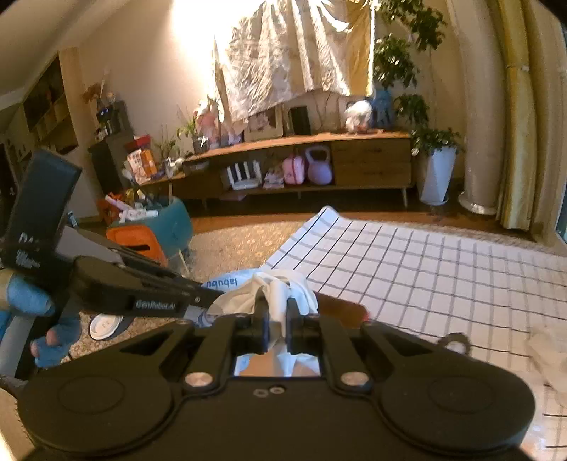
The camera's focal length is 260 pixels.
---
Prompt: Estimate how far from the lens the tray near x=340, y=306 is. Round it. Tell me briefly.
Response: 35 cm from the camera.

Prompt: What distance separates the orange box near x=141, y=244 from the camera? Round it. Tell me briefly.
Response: That's 56 cm.

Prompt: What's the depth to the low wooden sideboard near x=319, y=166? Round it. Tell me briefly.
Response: Its depth is about 168 cm.

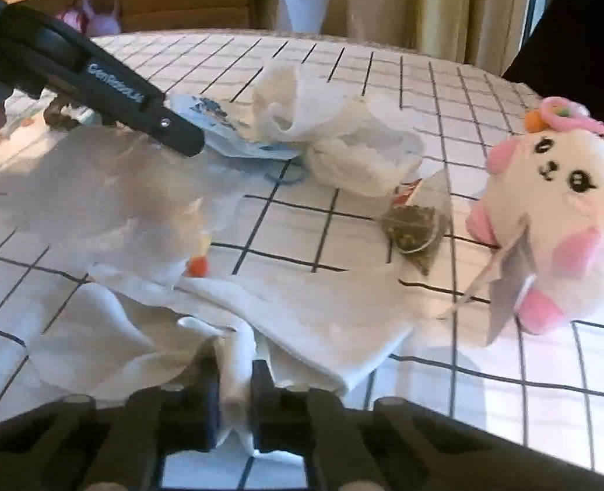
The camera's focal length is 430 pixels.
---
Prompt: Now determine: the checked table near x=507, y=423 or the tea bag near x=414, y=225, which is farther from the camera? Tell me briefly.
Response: The tea bag is further away.

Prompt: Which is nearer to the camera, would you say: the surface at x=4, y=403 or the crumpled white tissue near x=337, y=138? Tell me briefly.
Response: Looks like the surface at x=4, y=403.

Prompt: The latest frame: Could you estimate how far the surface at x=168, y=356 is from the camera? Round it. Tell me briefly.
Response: Roughly 16 cm from the viewpoint.

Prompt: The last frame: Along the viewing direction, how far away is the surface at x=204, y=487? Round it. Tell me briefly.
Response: It's 14 cm away.

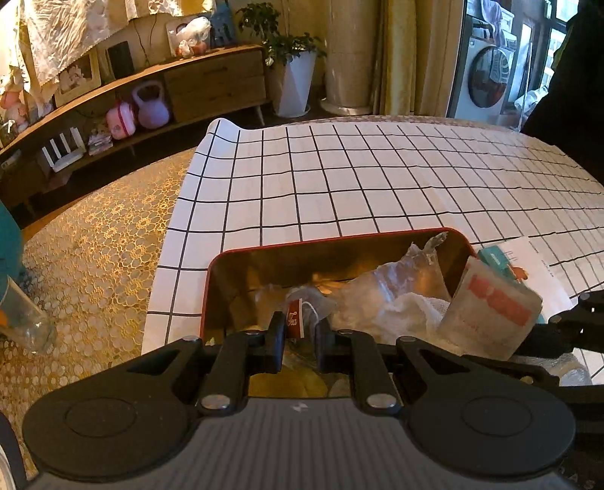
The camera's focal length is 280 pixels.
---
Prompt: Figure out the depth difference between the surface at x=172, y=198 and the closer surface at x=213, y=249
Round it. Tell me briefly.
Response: Around 6 cm, I think.

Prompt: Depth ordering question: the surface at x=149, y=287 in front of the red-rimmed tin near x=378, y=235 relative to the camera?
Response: no

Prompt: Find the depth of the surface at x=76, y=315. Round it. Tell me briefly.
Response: It's about 22 cm away.

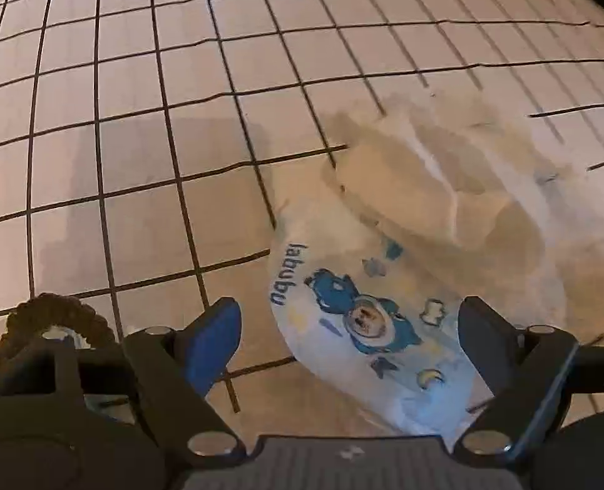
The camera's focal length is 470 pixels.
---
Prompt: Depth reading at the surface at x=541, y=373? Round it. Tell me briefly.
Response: The camera is 8 cm from the surface at x=541, y=373.

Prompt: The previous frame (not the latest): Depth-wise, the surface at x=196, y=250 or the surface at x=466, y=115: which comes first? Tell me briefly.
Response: The surface at x=196, y=250, I think.

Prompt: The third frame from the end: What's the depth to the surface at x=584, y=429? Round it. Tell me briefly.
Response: Approximately 16 cm.

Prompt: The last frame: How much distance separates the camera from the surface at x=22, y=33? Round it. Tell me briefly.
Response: It's 25 cm away.

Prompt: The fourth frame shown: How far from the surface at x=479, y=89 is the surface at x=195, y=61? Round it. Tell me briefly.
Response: They're about 18 cm apart.

